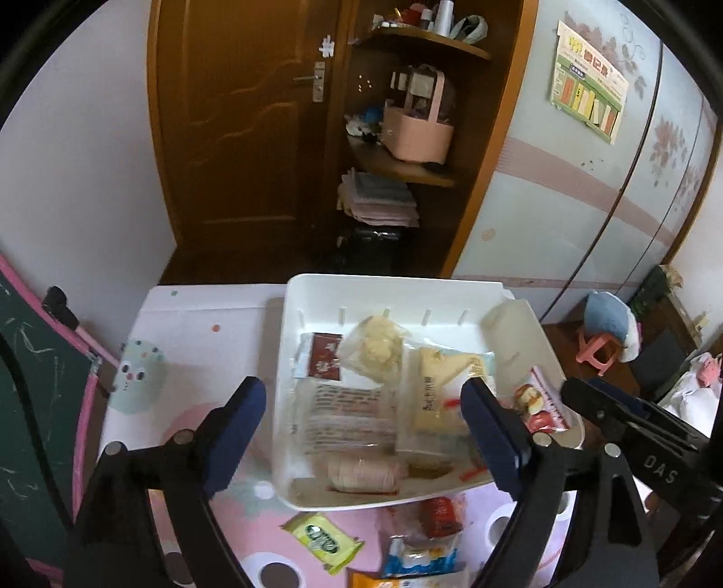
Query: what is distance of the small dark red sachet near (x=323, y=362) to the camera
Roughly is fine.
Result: About 31 cm
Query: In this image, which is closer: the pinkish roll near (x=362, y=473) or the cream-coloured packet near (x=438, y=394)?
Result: The pinkish roll
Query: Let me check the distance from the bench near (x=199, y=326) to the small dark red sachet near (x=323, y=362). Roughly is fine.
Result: About 19 cm
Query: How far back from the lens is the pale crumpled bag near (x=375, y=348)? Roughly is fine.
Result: About 32 cm
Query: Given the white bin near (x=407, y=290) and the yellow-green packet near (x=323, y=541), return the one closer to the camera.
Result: The yellow-green packet
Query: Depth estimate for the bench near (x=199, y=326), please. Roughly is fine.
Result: About 35 cm
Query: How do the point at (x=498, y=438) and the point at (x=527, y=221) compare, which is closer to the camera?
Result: The point at (x=498, y=438)
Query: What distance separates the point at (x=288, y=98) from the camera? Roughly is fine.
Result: About 92 cm
